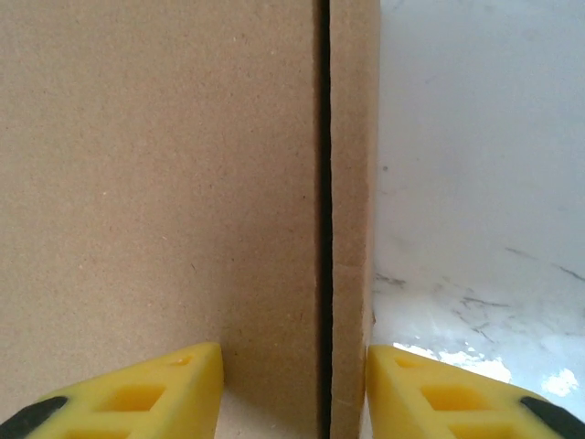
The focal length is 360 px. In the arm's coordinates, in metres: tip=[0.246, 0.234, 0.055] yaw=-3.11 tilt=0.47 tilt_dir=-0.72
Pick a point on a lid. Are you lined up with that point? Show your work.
Lid: at (156, 165)
Where the gripper would land: (295, 360)
Error right in the image ≈ -0.038 m
Error up in the image ≈ 0.051 m
Image right, in the arm's axes = (cos(yaw), sin(yaw)) = (cos(-3.11), sin(-3.11)) = (-1.000, -0.032)
Image up, in the arm's axes = (-sin(yaw), cos(yaw)) = (0.032, -1.000)
Move = error right × image right + error up × image up = -0.038 × (-1.000, -0.032) + 0.051 × (0.032, -1.000) = (0.040, -0.050) m
New position = tip + move = (0.246, 0.234) + (0.040, -0.050) = (0.286, 0.184) m
Length of the move = √(0.040² + (-0.050)²) = 0.064 m
Lined up (within 0.02 m)? 0.064 ≥ 0.02, so no
